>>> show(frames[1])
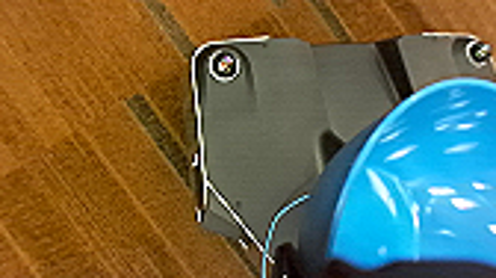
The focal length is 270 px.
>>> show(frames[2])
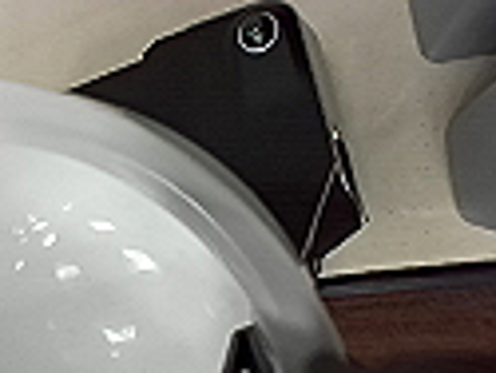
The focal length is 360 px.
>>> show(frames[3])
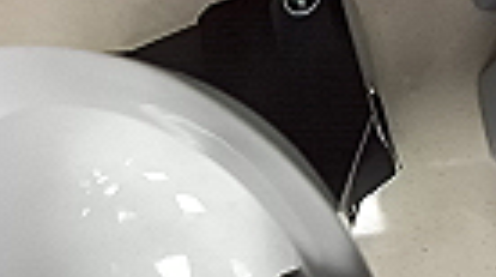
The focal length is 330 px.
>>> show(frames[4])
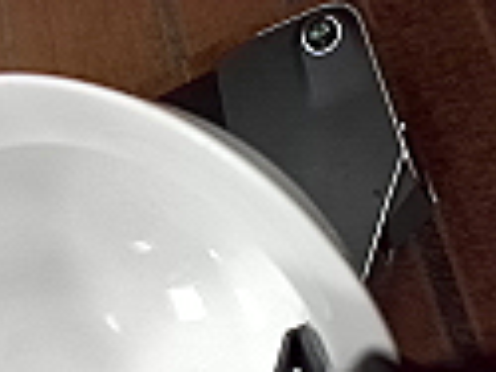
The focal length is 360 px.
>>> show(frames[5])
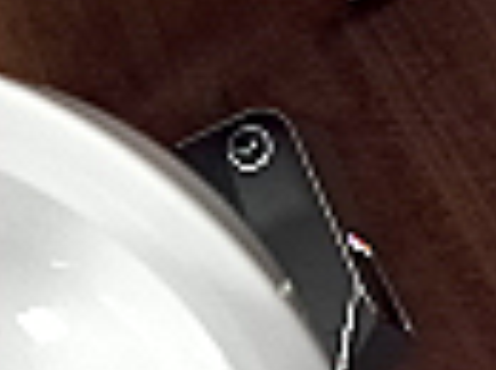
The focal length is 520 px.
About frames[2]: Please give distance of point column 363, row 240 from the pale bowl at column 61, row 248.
63.9 centimetres
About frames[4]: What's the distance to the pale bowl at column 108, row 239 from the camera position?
15.3 centimetres
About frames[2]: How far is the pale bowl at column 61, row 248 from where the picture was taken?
16.7 centimetres
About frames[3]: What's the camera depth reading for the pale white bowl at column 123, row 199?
17.9 centimetres
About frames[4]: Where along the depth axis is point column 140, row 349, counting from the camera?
14.9 centimetres
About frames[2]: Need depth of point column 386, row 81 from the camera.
69.5 centimetres
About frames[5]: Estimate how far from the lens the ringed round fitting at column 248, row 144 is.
65.7 centimetres
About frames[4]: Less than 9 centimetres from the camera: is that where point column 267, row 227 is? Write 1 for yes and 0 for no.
0
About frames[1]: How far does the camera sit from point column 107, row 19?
72.2 centimetres
